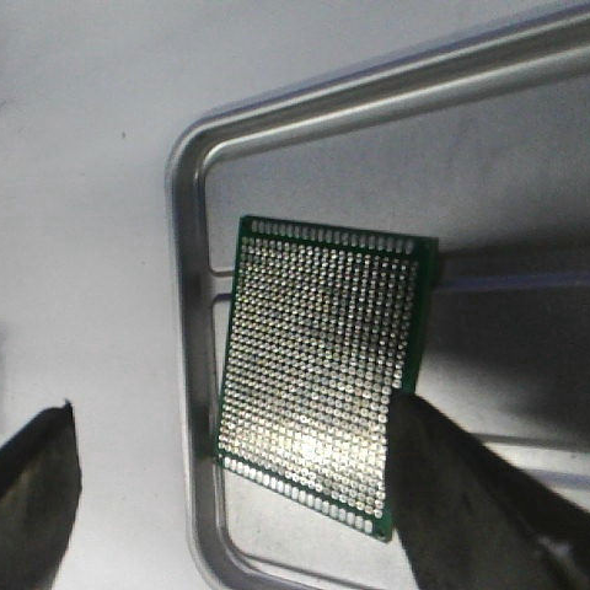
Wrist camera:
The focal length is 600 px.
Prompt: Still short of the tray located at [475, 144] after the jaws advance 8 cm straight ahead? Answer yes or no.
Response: No.

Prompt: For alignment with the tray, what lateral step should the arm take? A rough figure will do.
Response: 6 cm to the right.

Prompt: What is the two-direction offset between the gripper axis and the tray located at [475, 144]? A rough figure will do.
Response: 6 cm to the right, 5 cm up.

